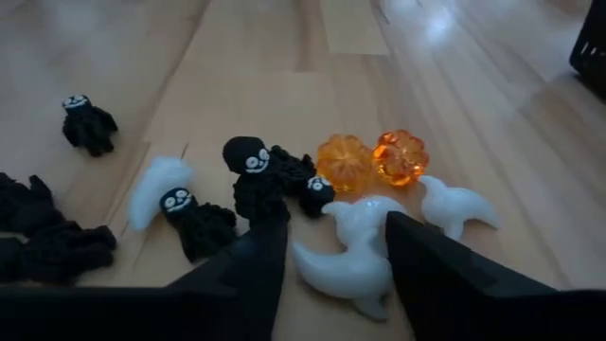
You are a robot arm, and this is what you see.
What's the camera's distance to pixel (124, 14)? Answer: Roughly 232 mm.
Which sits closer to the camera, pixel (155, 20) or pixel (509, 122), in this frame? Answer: Pixel (509, 122).
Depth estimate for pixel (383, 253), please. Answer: Roughly 100 mm.
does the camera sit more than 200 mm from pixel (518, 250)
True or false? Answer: False.
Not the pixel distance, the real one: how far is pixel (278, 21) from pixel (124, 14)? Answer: Roughly 118 mm.
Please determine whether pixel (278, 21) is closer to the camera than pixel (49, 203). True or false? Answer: False.
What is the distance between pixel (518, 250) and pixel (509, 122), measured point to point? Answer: Roughly 82 mm.
